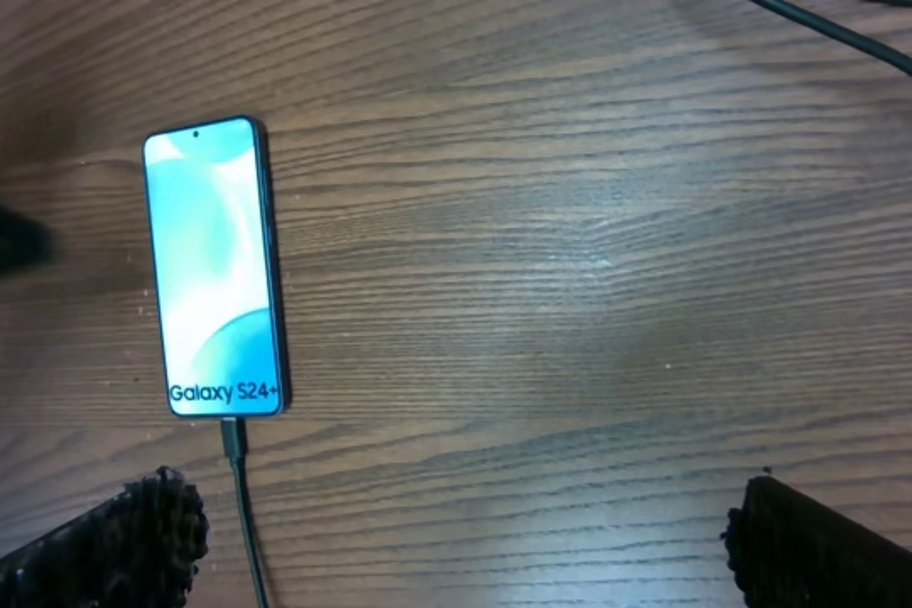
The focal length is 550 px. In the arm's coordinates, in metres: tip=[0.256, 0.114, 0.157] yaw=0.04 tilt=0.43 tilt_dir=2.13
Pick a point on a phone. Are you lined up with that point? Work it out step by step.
Phone: pixel (205, 159)
Going straight down, the gripper lands at: (558, 356)
Error right in the image ≈ -0.187 m
Error up in the image ≈ 0.099 m
Image right, in the arm's axes = (cos(yaw), sin(yaw)) = (cos(0.04), sin(0.04)) = (0.999, 0.040)
Image up, in the arm's axes = (-sin(yaw), cos(yaw)) = (-0.040, 0.999)
Move = error right × image right + error up × image up = -0.187 × (0.999, 0.040) + 0.099 × (-0.040, 0.999) = (-0.191, 0.091) m
New position = tip + move = (0.256, 0.114) + (-0.191, 0.091) = (0.065, 0.205) m
Length of the move = √((-0.191)² + 0.091²) = 0.212 m
Lined up (within 0.02 m)? 0.212 ≥ 0.02, so no
